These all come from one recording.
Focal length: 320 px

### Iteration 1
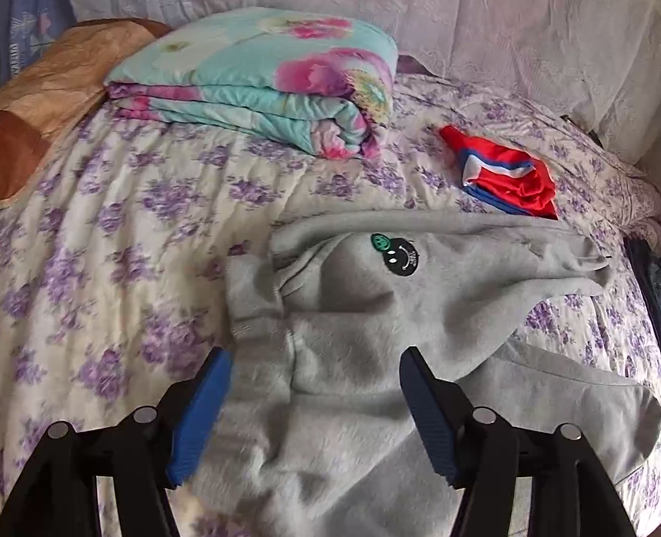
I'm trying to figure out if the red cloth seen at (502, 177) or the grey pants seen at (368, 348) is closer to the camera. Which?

The grey pants

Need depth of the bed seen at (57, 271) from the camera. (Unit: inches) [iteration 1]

~8.8 in

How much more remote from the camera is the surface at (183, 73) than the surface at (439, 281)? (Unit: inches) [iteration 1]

~2.2 in


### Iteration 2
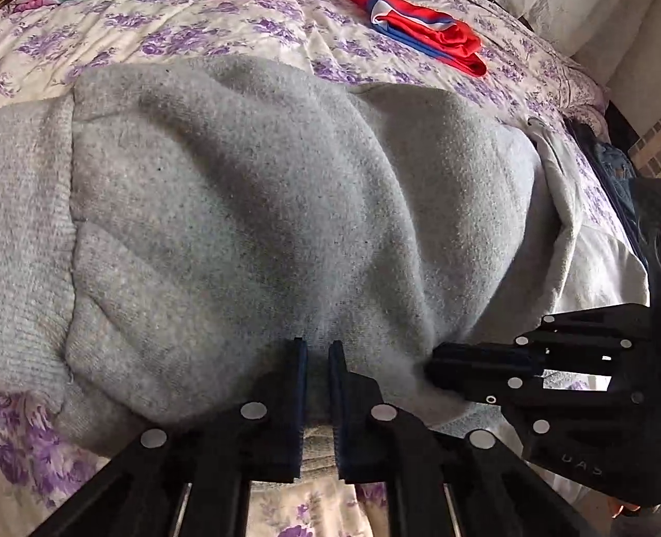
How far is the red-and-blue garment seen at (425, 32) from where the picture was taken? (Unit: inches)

~14.7 in


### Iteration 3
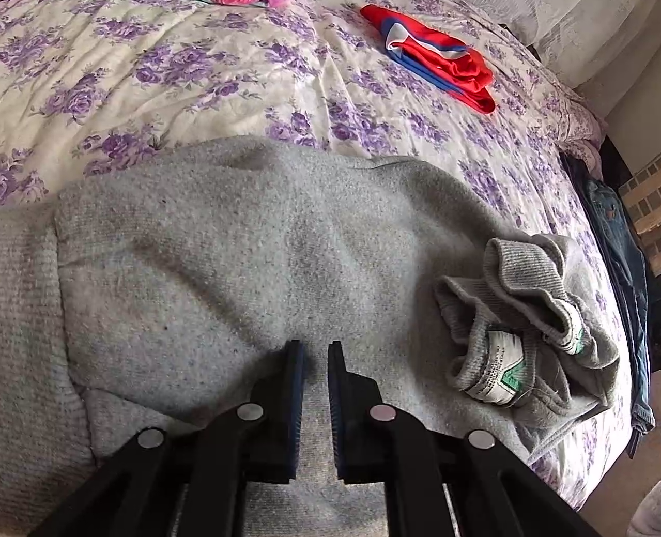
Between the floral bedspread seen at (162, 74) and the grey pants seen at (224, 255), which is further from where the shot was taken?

The floral bedspread

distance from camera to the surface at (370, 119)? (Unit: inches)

~10.3 in


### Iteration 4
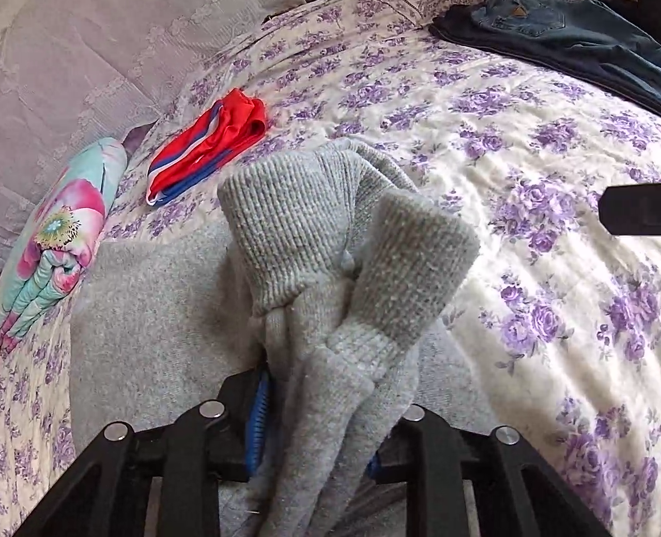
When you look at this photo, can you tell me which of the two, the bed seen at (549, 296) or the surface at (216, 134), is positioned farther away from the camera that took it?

The surface at (216, 134)

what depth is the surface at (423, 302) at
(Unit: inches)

~3.0 in

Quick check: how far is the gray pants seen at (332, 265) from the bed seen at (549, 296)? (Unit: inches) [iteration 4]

~5.2 in

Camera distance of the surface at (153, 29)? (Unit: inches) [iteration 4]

~19.4 in

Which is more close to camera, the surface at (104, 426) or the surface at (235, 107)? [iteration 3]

The surface at (104, 426)

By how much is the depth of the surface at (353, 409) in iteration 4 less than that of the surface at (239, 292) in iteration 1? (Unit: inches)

6.5 in

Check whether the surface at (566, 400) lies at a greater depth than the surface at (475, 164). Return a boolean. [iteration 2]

False

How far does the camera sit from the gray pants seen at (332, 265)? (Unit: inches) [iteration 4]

~3.9 in

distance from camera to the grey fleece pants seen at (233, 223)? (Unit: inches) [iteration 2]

~4.0 in

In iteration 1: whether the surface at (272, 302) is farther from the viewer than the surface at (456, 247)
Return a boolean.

False

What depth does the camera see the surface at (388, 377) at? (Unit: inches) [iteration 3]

~5.4 in

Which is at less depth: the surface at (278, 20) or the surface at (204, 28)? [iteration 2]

The surface at (204, 28)

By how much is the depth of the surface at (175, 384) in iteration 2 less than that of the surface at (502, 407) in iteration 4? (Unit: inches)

1.7 in

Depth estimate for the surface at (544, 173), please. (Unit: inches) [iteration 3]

~18.3 in

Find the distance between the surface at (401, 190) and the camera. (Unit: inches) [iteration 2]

~6.5 in

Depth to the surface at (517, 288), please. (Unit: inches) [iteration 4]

~6.2 in

